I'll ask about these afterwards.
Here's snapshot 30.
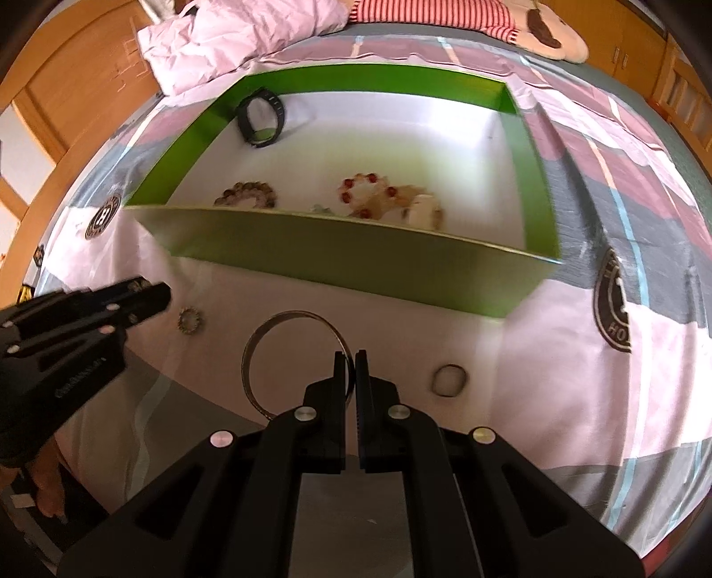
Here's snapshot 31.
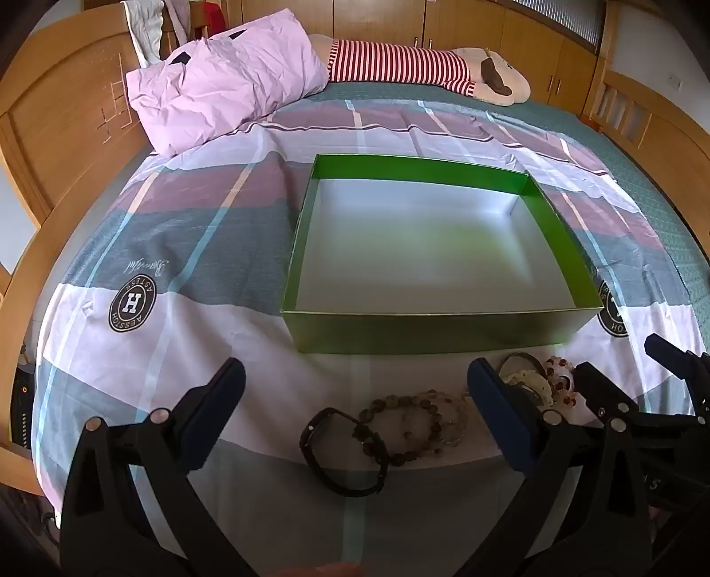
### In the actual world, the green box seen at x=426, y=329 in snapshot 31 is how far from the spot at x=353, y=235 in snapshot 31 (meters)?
0.158 meters

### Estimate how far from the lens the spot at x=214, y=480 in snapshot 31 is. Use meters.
0.153 meters

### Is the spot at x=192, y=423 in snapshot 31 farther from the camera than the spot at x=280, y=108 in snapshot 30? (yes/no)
No

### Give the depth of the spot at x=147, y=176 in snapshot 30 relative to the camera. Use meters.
0.160 meters

